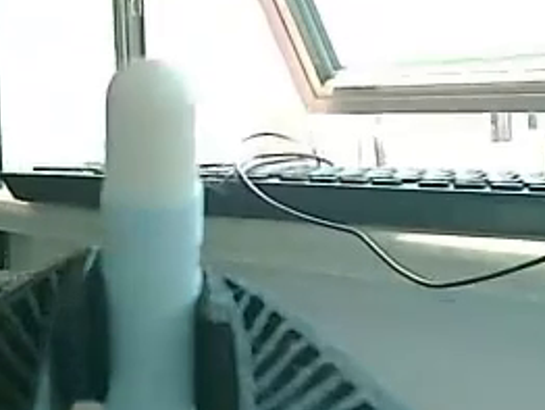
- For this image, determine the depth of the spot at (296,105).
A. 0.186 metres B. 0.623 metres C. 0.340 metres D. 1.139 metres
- D. 1.139 metres
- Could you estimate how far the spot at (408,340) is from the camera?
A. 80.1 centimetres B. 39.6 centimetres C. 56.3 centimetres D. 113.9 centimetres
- C. 56.3 centimetres
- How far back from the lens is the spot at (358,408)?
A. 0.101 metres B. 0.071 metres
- A. 0.101 metres
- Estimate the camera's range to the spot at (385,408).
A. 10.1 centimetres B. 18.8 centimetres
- A. 10.1 centimetres
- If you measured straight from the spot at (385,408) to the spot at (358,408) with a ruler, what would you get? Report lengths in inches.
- 0.1 inches.
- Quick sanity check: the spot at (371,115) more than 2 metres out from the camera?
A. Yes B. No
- B. No
